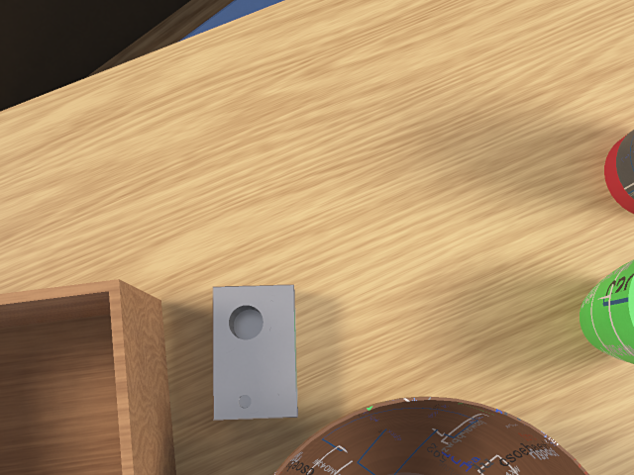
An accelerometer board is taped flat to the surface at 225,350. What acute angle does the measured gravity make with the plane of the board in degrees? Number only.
90
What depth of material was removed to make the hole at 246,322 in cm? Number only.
2.3
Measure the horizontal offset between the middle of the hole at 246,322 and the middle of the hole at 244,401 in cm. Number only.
3.7
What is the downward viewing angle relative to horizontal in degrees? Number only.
79
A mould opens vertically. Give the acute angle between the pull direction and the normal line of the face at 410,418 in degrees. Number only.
58
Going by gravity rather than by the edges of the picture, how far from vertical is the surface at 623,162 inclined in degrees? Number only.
0
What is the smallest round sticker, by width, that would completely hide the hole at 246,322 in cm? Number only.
1.7
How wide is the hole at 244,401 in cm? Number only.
0.6
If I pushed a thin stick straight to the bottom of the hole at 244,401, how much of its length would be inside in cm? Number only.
0.4
